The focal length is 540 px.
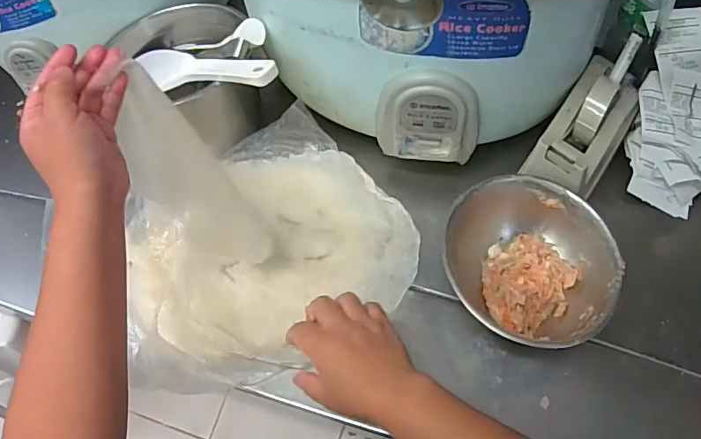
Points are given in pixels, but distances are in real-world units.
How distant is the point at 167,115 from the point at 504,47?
11.57 inches

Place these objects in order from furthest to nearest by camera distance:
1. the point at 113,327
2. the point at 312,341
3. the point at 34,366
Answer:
1. the point at 312,341
2. the point at 113,327
3. the point at 34,366

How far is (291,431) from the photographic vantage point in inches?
48.14

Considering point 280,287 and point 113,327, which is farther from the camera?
point 280,287

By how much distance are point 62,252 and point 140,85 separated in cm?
15.0

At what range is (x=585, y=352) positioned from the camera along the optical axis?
1.592 ft

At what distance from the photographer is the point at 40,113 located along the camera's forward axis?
30.2 cm

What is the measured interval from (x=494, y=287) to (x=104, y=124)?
1.219 feet

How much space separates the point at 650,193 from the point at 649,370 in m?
0.216

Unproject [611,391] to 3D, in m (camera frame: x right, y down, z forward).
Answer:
(0.260, 0.150, 0.464)

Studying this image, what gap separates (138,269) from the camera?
1.754 ft

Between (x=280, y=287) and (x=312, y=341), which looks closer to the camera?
(x=312, y=341)

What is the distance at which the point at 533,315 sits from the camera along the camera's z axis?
48.9cm

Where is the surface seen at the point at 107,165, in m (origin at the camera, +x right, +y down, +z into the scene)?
(-0.150, -0.039, 0.317)

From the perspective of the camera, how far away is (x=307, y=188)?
59.0cm

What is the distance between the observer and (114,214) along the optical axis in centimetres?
32.2

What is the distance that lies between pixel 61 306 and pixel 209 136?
0.340 metres

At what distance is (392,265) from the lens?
51.3cm

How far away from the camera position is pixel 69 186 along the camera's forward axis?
295 millimetres

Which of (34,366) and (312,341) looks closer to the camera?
(34,366)

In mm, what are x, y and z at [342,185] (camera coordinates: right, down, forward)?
(-8, -38, 593)

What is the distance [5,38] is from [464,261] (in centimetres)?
62.1

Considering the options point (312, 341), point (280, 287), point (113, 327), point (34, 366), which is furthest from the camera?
point (280, 287)
